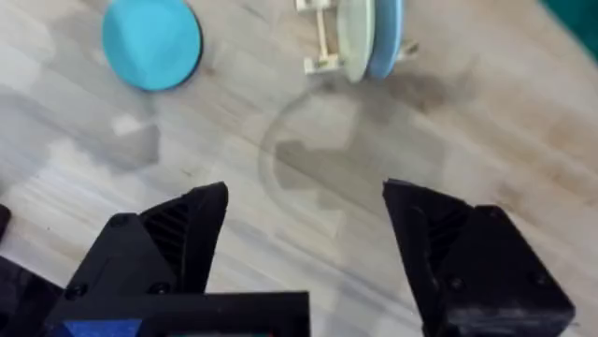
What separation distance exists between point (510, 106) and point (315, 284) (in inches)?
12.68

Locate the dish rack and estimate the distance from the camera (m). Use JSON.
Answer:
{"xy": [328, 39], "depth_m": 0.387}

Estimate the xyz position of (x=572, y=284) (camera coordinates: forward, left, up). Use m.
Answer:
(0.433, -0.341, -0.153)

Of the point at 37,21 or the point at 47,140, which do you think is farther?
the point at 47,140

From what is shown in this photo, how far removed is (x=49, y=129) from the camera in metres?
0.426

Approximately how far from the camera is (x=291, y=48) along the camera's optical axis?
0.394 metres

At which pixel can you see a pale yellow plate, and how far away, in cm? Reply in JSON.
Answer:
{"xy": [354, 37], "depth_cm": 33.0}

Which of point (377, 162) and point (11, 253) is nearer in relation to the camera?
point (377, 162)

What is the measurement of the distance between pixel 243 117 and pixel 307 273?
21.8cm

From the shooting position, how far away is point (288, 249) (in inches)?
17.43

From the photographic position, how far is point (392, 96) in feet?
1.307

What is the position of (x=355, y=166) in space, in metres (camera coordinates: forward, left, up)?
(0.416, -0.064, -0.003)

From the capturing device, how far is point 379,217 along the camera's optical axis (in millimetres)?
428

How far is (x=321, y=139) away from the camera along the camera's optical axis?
0.412 meters

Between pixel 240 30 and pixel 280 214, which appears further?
pixel 280 214

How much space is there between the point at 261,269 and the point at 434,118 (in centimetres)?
28.9

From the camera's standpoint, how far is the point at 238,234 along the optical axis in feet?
1.449

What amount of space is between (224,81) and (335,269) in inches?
10.76

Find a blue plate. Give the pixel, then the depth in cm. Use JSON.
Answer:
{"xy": [389, 35], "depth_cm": 29.2}

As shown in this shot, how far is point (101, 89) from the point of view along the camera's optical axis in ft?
1.355
